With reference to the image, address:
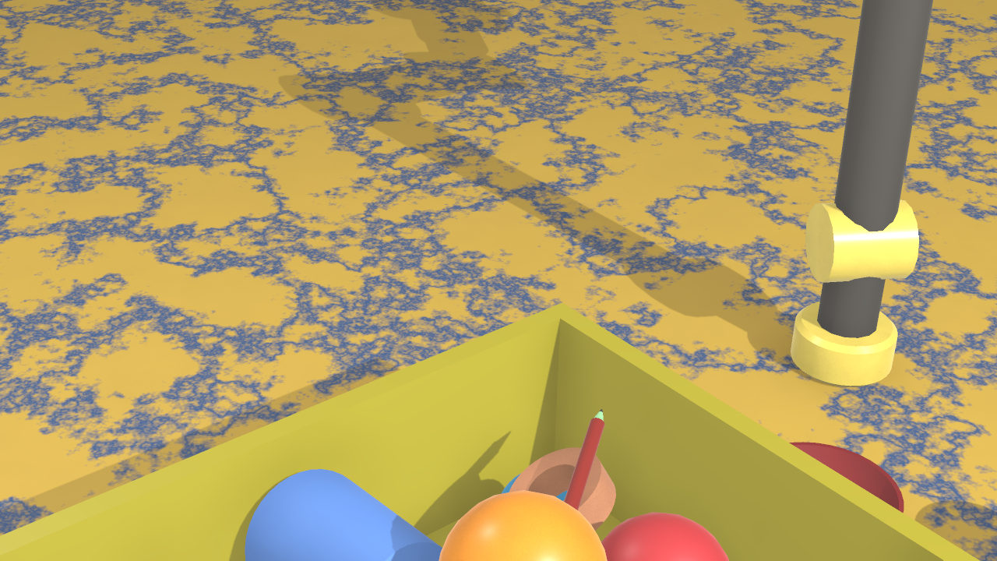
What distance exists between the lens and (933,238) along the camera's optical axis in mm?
1157

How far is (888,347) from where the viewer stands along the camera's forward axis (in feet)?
3.10

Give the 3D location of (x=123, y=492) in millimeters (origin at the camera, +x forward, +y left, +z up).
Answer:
(655, 186, -105)

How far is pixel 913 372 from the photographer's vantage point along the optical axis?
973 millimetres

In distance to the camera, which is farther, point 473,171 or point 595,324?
point 473,171

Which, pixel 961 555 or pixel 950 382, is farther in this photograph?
pixel 950 382

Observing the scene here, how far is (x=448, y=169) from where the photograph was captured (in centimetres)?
126.7

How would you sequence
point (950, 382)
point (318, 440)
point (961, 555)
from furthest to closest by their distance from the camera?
point (950, 382) > point (318, 440) > point (961, 555)

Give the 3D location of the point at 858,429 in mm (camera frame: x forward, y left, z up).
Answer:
(911, -248, -103)

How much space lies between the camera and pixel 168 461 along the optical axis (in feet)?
2.85

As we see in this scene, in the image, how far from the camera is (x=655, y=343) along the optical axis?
1.00 metres

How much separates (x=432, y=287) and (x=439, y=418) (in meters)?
0.31

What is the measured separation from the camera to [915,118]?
139.3 cm

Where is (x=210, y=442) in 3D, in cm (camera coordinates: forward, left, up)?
(88.9, 19.4, -10.9)

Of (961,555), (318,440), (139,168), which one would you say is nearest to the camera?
(961,555)

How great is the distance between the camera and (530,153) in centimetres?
130.2

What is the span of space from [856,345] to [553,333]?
259mm

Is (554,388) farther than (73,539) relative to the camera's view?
Yes

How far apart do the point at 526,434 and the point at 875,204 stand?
0.946 ft

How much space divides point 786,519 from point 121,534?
34.2 centimetres

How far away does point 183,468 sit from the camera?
672 millimetres

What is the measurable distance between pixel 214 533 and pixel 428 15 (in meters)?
1.07

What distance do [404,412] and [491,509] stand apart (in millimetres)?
162
